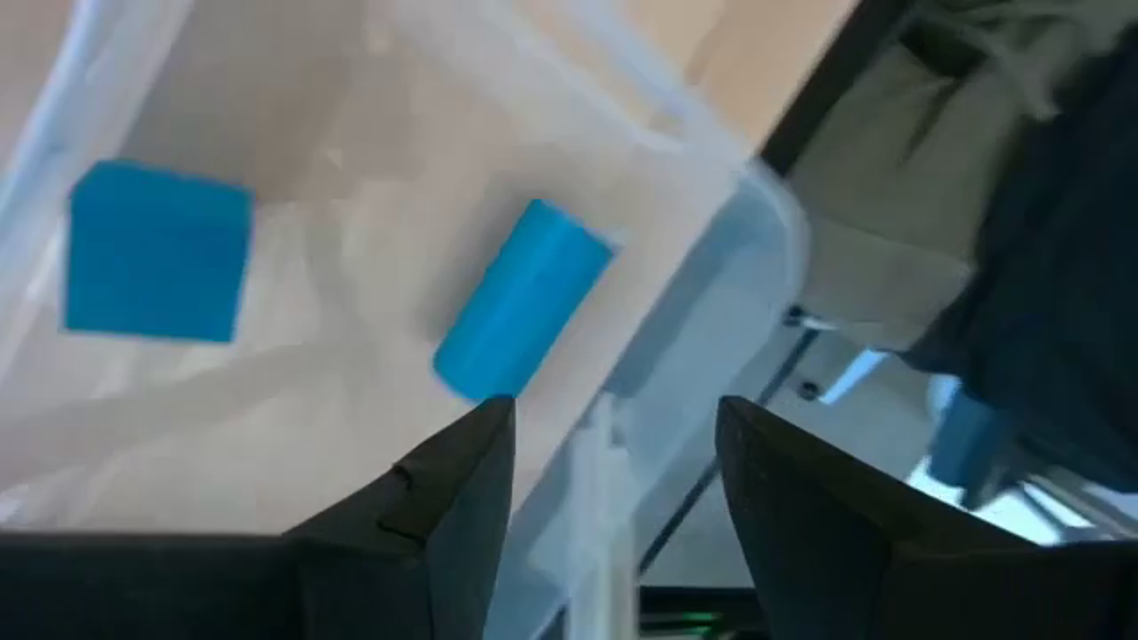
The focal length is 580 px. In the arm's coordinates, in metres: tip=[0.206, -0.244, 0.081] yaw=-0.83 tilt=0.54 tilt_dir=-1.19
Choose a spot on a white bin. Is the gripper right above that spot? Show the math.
White bin: pixel (400, 114)
Where the gripper would land: (448, 242)
Offset right in the image ≈ -0.010 m
Offset up in the image ≈ 0.041 m
Image right, in the arm's axes = (cos(yaw), sin(yaw)) = (cos(-0.83), sin(-0.83)) = (0.675, -0.738)
Image up, in the arm's axes = (-sin(yaw), cos(yaw)) = (0.738, 0.675)
Move = offset right × image right + offset up × image up = -0.010 × (0.675, -0.738) + 0.041 × (0.738, 0.675) = (0.024, 0.035) m
Target = tip + move = (0.206, -0.244) + (0.024, 0.035) = (0.230, -0.209) m
Distance to move = √(0.024² + 0.035²) = 0.042 m
Lined up (within 0.02 m)? 0.042 ≥ 0.02, so no
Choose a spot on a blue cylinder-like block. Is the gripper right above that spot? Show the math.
Blue cylinder-like block: pixel (543, 272)
Where the gripper would land: (448, 242)
Offset right in the image ≈ 0.018 m
Offset up in the image ≈ -0.001 m
Image right, in the arm's axes = (cos(yaw), sin(yaw)) = (cos(-0.83), sin(-0.83)) = (0.675, -0.738)
Image up, in the arm's axes = (-sin(yaw), cos(yaw)) = (0.738, 0.675)
Move = offset right × image right + offset up × image up = 0.018 × (0.675, -0.738) + (-0.001) × (0.738, 0.675) = (0.011, -0.014) m
Target = tip + move = (0.206, -0.244) + (0.011, -0.014) = (0.217, -0.258) m
Distance to move = √(0.011² + (-0.014)²) = 0.018 m
Lined up (within 0.02 m)? 0.018 < 0.02, so yes
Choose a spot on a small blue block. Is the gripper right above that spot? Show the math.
Small blue block: pixel (160, 221)
Where the gripper would land: (448, 242)
Offset right in the image ≈ -0.069 m
Offset up in the image ≈ 0.032 m
Image right, in the arm's axes = (cos(yaw), sin(yaw)) = (cos(-0.83), sin(-0.83)) = (0.675, -0.738)
Image up, in the arm's axes = (-sin(yaw), cos(yaw)) = (0.738, 0.675)
Move = offset right × image right + offset up × image up = -0.069 × (0.675, -0.738) + 0.032 × (0.738, 0.675) = (-0.023, 0.073) m
Target = tip + move = (0.206, -0.244) + (-0.023, 0.073) = (0.183, -0.171) m
Distance to move = √((-0.023)² + 0.073²) = 0.077 m
Lined up (within 0.02 m)? 0.077 ≥ 0.02, so no
